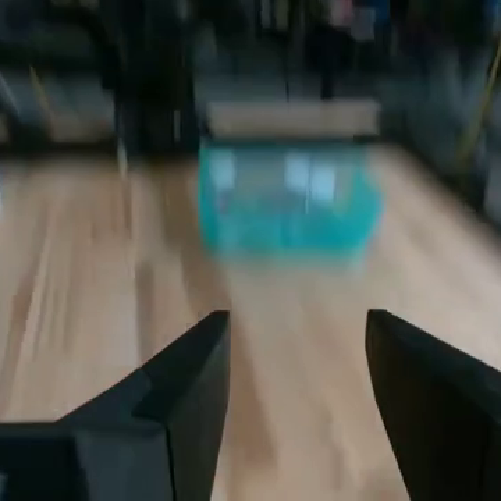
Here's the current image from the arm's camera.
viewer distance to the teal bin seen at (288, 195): 44.9 centimeters.
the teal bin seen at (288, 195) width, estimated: 17.9 centimeters.
